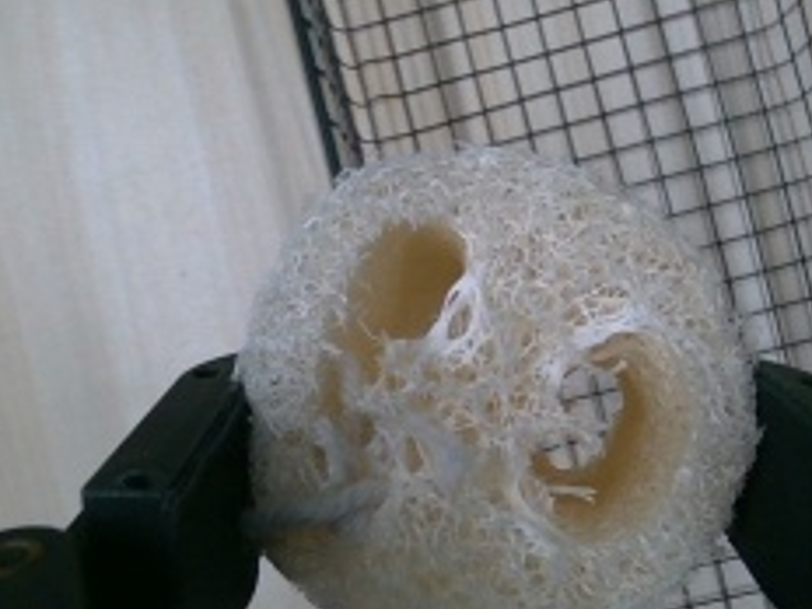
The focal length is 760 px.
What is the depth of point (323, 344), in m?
0.075
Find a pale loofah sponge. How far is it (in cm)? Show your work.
Location: (481, 285)
Edges: (256, 415), (749, 380)
Size in pixels = √((749 - 256)² + (415 - 380)²) = 494 px
Real size ≈ 5.1 cm
Depth = focal length × real size / size in pixels = 760 × 5.1 / 494 = 7.8 cm
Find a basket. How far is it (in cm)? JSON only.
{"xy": [708, 57], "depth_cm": 25.3}
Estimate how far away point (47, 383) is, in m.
0.274
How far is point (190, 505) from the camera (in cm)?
6.9
